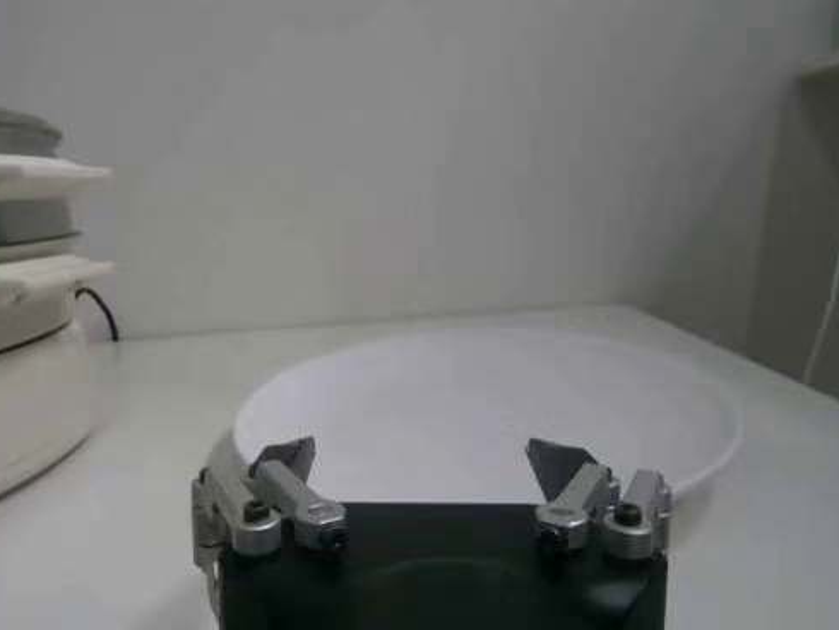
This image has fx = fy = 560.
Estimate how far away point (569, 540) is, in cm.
14.1
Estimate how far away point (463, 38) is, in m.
0.657
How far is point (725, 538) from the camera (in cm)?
26.1
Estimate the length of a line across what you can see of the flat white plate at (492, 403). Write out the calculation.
True size: about 29.2 cm
Opposite edges: (238, 416), (738, 416)
Apparent size = 738 - 238 = 500 px
